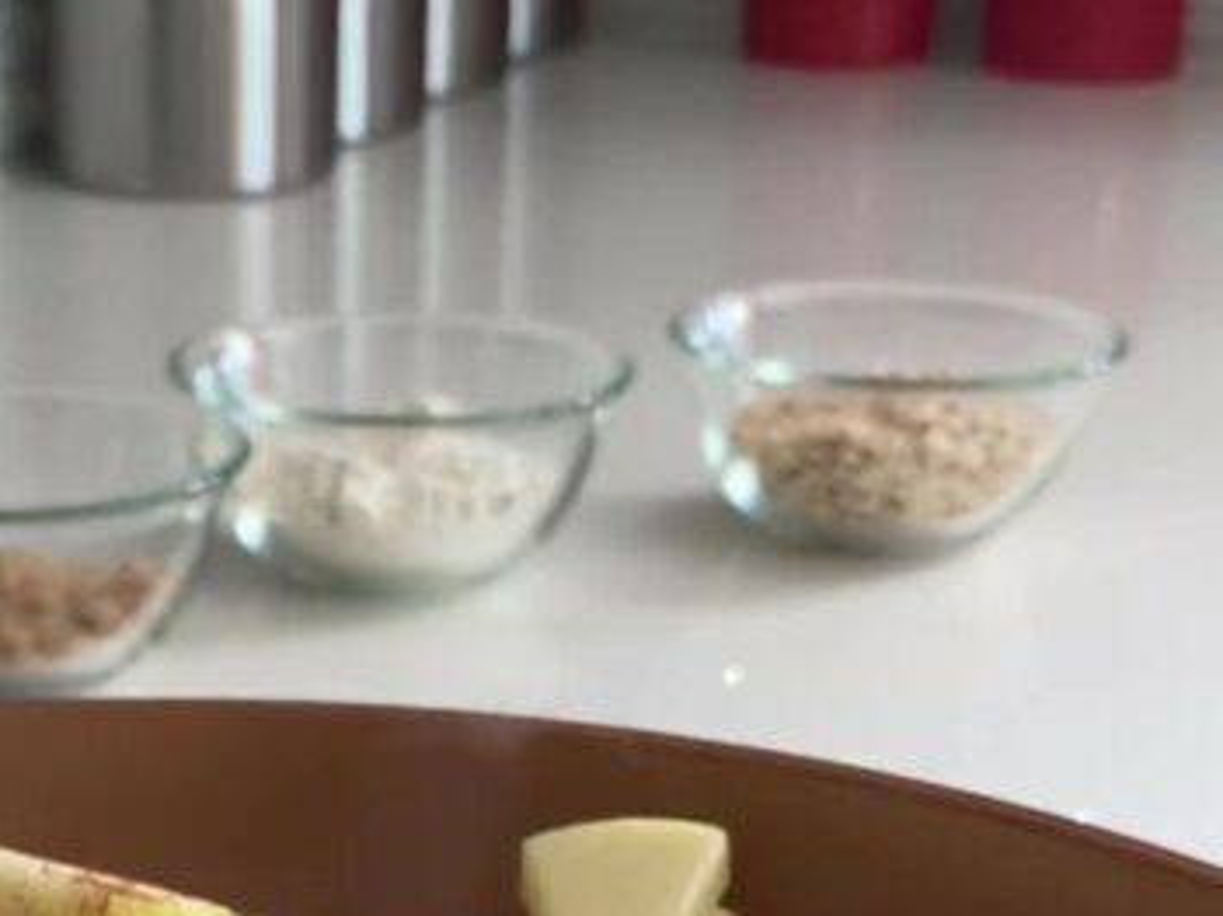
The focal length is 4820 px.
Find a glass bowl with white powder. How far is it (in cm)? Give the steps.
Pixel: (402, 440)
Endpoints: (207, 412), (597, 433)
Size in the image = sqrt((597 - 207)^2 + (433 - 412)^2) = 391 px
Physical size ≈ 8.5 cm
Depth = focal length * physical size / size in the image = 4820 * 8.5 / 391 = 104.8 cm
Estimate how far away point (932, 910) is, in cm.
80.2
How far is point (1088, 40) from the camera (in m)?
1.68
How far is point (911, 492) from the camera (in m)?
1.06
